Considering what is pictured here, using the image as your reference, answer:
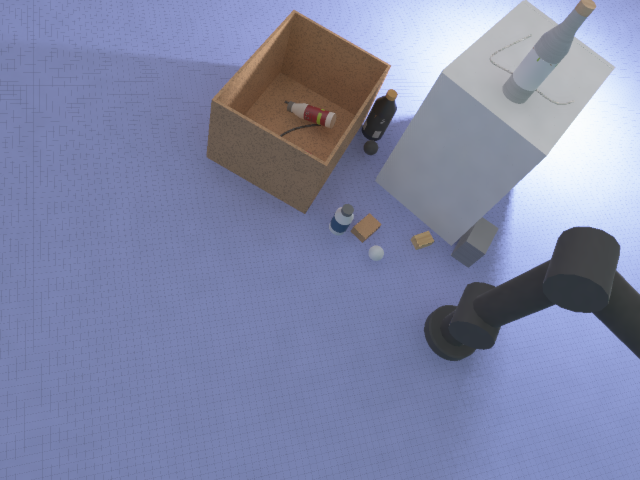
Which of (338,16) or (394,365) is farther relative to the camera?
(338,16)

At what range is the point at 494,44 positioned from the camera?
1171 mm

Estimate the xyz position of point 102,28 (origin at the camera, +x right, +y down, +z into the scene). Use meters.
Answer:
(-0.617, -0.600, 1.447)

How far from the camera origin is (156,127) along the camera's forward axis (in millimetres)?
1342

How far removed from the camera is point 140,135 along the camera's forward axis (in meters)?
1.318

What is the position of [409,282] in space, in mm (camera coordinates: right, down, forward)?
(231, 110, 1319)

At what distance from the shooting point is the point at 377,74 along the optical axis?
1.382 m

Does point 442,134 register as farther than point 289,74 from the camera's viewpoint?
No

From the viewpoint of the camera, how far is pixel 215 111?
1175 millimetres

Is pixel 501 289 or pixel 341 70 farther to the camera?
pixel 341 70

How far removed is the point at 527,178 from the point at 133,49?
1236 mm

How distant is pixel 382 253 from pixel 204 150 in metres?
0.539

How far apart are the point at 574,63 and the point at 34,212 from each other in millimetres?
1306

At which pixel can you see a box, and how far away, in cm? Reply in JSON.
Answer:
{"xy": [366, 227], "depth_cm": 133.1}

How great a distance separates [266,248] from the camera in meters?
1.261

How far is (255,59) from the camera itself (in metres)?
1.257

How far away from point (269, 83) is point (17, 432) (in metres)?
1.064

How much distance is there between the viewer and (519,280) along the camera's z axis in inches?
38.80
